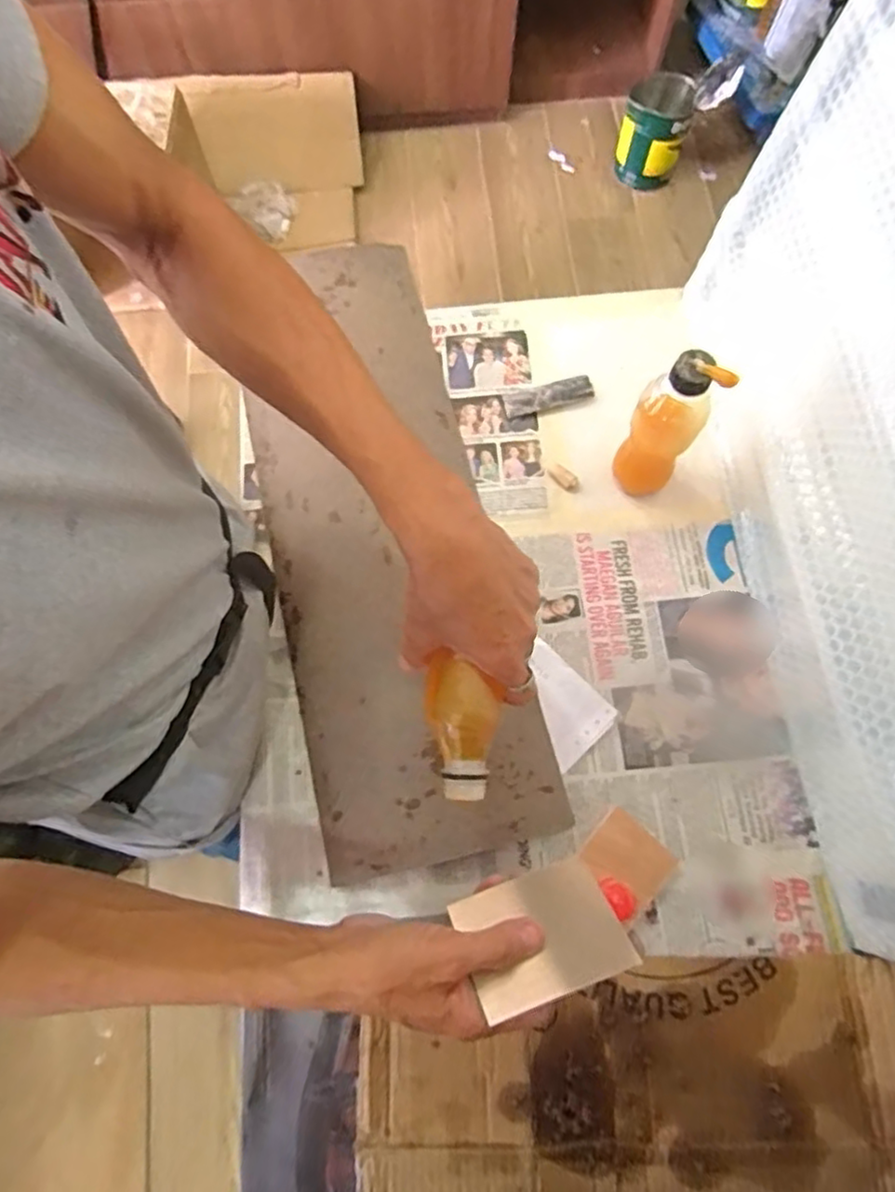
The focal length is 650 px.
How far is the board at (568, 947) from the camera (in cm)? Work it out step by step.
Opposite edges: (475, 992), (626, 929)
Actual span ~ 10.1 cm
Apparent span = sqrt((626 - 475)**2 + (992 - 929)**2) = 164 px
Distance from the camera = focal length * actual span / apparent span = 650 * 10.1 / 164 = 40.0 cm
